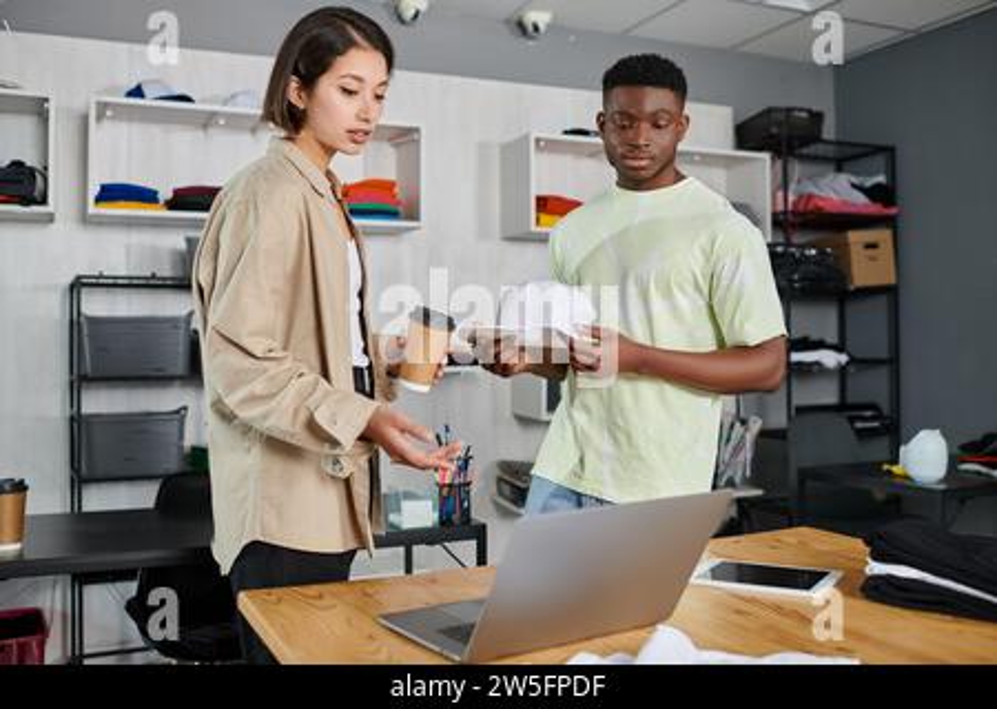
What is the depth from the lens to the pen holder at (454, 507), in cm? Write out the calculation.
Edge pixels: (454, 483), (454, 525)
True size parallel to the image plane ≈ 12.1 cm
Size in the image = 525 − 483 = 42 px
Focal length ≈ 960 px
Depth = focal length × true size ÷ size in the image = 960 × 12.1 ÷ 42 = 276.6 cm
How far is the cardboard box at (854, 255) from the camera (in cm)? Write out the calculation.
Edge pixels: (812, 242), (895, 242)
True size parallel to the image plane ≈ 39.3 cm
Size in the image = 895 − 812 = 83 px
Depth = focal length × true size ÷ size in the image = 960 × 39.3 ÷ 83 = 454.6 cm
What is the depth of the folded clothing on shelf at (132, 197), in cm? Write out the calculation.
Edge pixels: (94, 196), (161, 197)
True size parallel to the image plane ≈ 22.6 cm
Size in the image = √((161 − 94)² + (197 − 196)²) = 67 px
Depth = focal length × true size ÷ size in the image = 960 × 22.6 ÷ 67 = 323.8 cm
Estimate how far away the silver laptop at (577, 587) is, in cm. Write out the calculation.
Edge pixels: (378, 618), (706, 545)
True size parallel to the image plane ≈ 33.2 cm
Size in the image = √((706 − 378)² + (618 − 545)²) = 336 px
Depth = focal length × true size ÷ size in the image = 960 × 33.2 ÷ 336 = 94.9 cm
